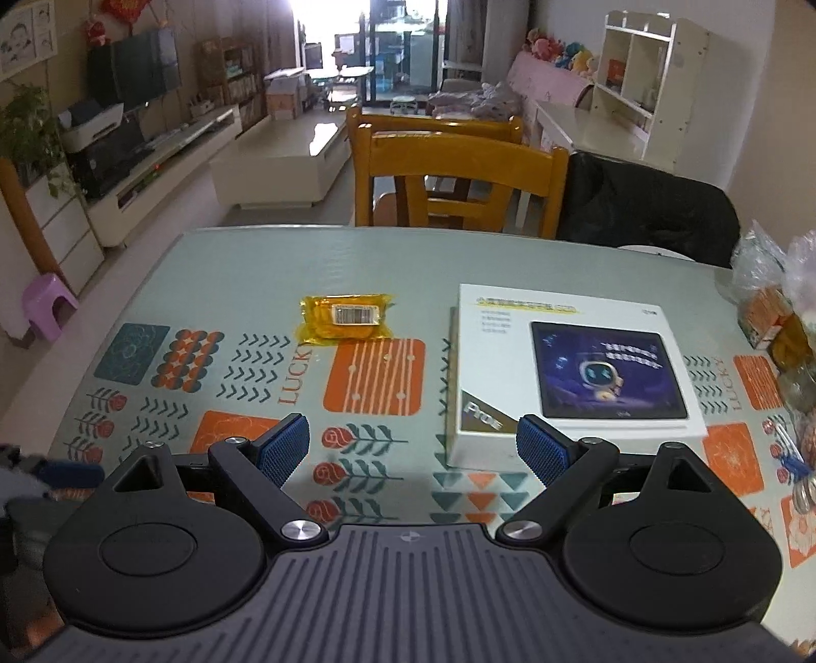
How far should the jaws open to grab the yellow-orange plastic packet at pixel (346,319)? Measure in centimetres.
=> 5.0 centimetres
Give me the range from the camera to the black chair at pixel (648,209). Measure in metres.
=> The black chair at pixel (648,209) sits about 0.628 metres away.
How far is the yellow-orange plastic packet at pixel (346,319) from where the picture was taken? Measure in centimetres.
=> It's 41.2 centimetres away.
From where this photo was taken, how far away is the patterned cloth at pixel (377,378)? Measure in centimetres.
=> Depth: 40.3 centimetres.
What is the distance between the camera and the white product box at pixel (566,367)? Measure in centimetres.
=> Roughly 32.6 centimetres.
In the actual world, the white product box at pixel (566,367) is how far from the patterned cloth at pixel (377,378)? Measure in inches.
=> I get 7.7 inches.
